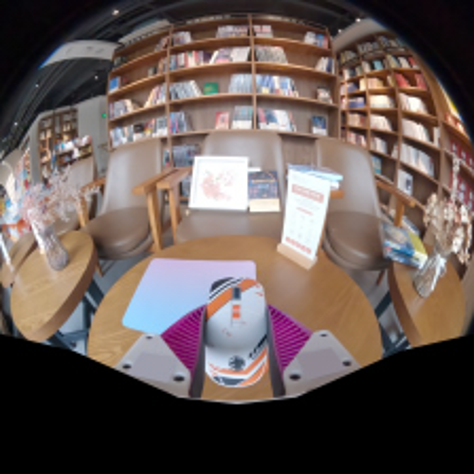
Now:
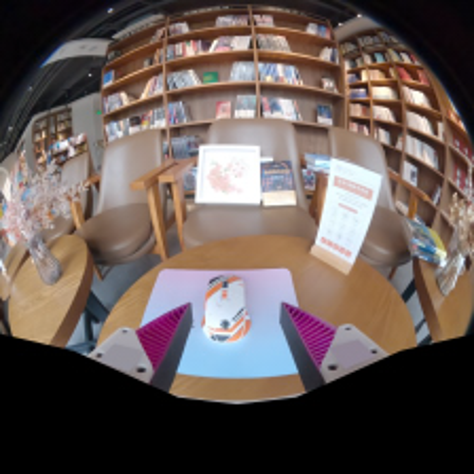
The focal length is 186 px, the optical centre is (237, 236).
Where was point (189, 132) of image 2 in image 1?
[189, 140]
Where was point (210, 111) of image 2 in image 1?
[210, 121]
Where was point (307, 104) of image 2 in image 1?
[303, 115]
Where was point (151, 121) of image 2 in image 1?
[153, 129]
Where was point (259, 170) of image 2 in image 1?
[246, 179]
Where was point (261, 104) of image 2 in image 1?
[257, 115]
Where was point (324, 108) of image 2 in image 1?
[319, 119]
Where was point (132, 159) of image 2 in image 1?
[134, 166]
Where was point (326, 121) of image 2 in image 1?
[320, 132]
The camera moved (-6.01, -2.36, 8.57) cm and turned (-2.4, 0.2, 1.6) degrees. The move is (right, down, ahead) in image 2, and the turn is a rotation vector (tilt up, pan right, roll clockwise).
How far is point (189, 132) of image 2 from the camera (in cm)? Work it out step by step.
Match in image 1: (189, 140)
Lens distortion: too large to triangulate
Depth by eye ≈ 173.2 cm
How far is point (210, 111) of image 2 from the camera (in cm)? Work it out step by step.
Match in image 1: (210, 121)
Lens distortion: too large to triangulate
Depth by eye ≈ 160.3 cm
